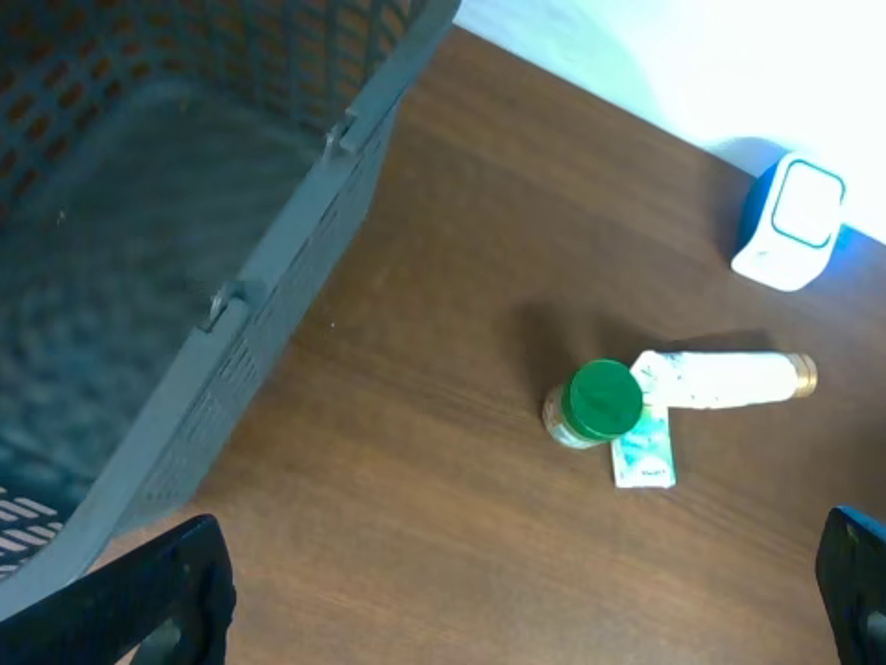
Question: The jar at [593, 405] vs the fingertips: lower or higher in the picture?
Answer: higher

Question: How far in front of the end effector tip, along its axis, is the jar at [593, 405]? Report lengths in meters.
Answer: roughly 0.353 meters

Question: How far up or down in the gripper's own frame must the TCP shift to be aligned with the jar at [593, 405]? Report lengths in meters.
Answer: down by 0.201 meters

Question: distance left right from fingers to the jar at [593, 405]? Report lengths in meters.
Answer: right by 0.053 meters

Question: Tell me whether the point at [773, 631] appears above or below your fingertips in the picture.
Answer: below

